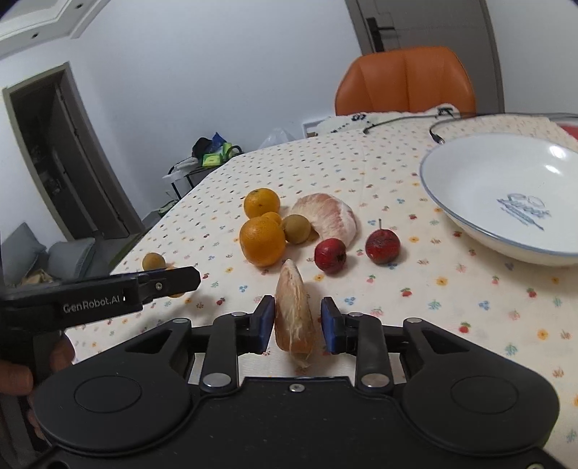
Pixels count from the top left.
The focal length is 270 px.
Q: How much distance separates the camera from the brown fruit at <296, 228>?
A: Approximately 23.3 cm.
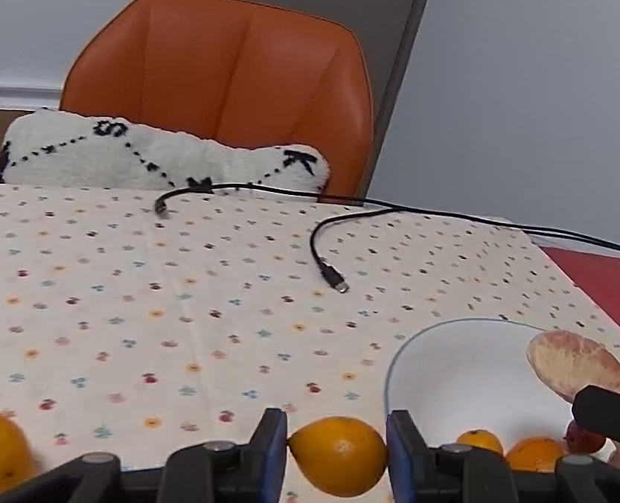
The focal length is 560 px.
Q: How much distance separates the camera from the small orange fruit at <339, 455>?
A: Approximately 13.2 cm.
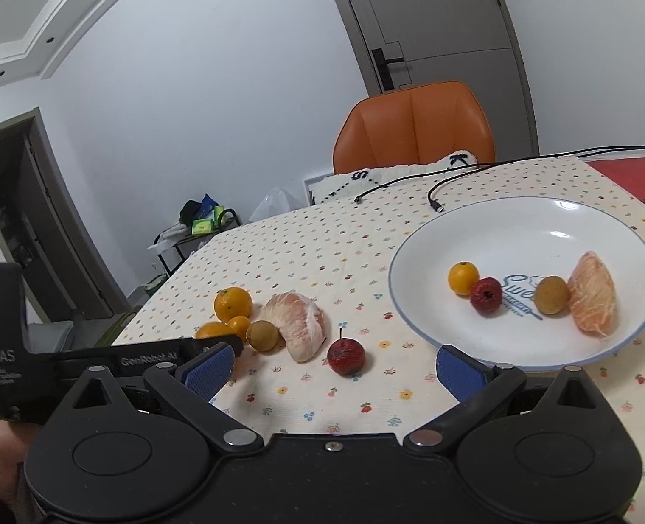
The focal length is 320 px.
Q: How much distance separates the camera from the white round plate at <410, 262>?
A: Approximately 24.6 cm.
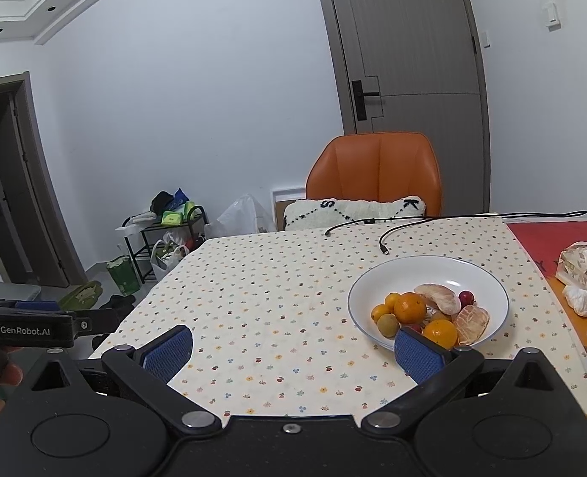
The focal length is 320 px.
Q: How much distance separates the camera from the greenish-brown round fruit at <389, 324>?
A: Approximately 34.8 cm.
